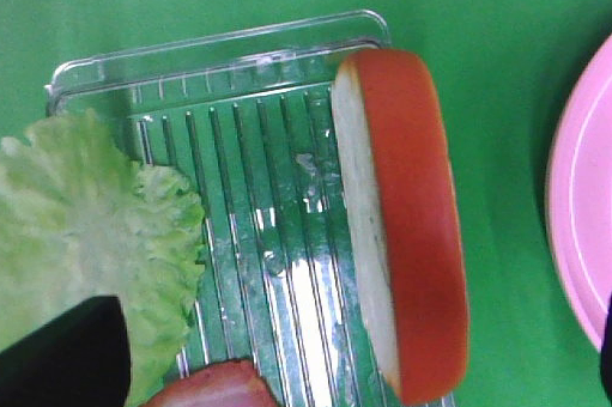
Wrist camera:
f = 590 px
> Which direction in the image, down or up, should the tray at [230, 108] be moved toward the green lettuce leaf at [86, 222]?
down
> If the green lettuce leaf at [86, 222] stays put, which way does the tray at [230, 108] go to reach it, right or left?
left
